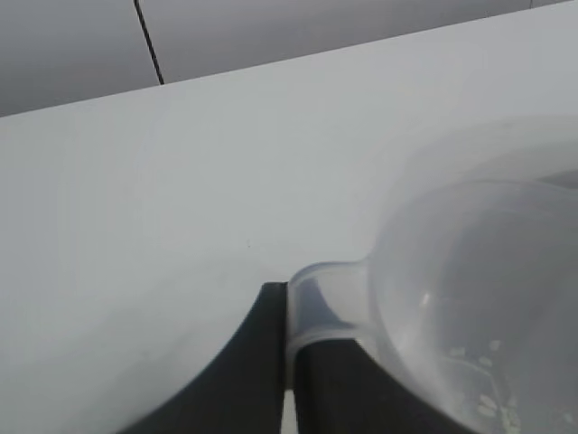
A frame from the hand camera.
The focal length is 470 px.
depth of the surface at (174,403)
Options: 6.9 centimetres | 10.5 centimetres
6.9 centimetres
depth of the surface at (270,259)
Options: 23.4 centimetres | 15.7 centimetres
23.4 centimetres
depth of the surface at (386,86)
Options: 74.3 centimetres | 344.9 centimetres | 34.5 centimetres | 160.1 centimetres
34.5 centimetres
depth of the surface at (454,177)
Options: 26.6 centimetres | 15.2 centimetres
26.6 centimetres
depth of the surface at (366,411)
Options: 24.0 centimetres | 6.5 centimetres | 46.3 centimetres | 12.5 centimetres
6.5 centimetres
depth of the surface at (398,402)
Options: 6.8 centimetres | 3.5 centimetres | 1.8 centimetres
6.8 centimetres
